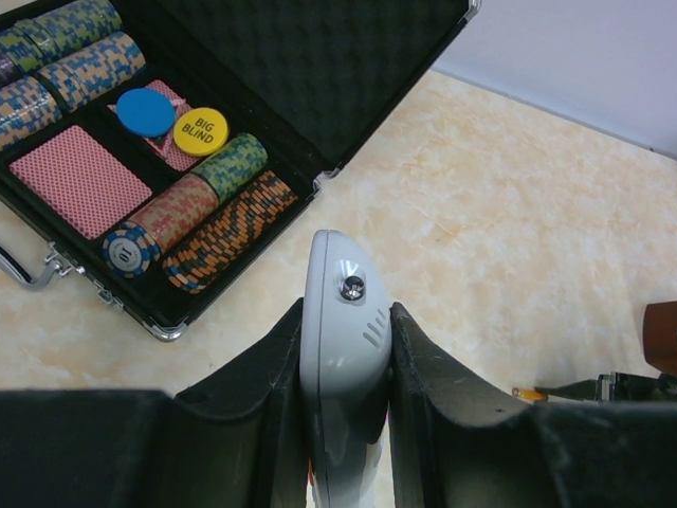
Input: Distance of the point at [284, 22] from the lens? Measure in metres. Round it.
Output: 0.41 m.
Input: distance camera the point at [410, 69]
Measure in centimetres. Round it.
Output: 39 cm.
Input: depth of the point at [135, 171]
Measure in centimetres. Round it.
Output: 41 cm.
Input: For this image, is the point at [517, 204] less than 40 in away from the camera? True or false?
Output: True.
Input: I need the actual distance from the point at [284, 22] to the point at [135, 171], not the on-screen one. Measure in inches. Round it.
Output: 7 in.
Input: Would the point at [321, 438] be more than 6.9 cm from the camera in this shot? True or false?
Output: True.
